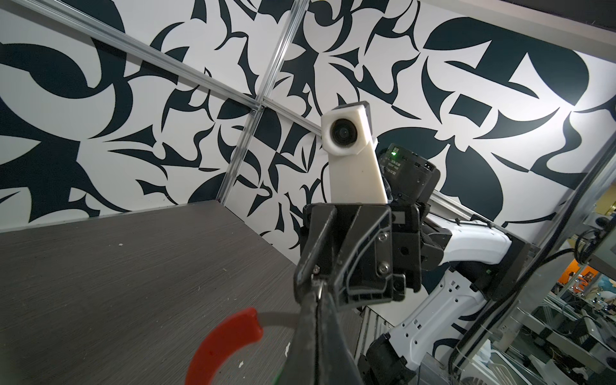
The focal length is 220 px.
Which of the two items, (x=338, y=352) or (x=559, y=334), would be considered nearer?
(x=338, y=352)

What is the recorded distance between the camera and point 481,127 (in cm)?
64.3

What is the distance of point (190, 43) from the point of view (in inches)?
22.59

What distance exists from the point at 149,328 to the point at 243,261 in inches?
11.42

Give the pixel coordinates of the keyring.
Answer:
(230,329)

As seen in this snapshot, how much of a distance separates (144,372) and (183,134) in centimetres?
57.2

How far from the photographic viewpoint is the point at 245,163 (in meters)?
0.941

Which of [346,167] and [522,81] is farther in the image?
[522,81]

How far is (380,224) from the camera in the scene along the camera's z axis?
0.516 feet

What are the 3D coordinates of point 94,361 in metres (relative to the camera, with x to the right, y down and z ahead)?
(-0.336, 0.251, 0.327)

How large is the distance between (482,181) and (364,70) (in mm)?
504

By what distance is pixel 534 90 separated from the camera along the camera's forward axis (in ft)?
1.964

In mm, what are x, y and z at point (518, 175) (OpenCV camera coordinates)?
(580, -21, 616)

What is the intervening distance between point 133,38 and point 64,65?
12.9cm

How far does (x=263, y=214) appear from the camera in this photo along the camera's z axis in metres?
0.918

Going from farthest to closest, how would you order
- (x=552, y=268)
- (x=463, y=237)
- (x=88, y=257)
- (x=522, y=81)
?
(x=522, y=81) > (x=552, y=268) > (x=88, y=257) > (x=463, y=237)

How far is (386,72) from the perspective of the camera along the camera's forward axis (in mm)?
729

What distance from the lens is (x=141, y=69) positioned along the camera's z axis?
51.6cm
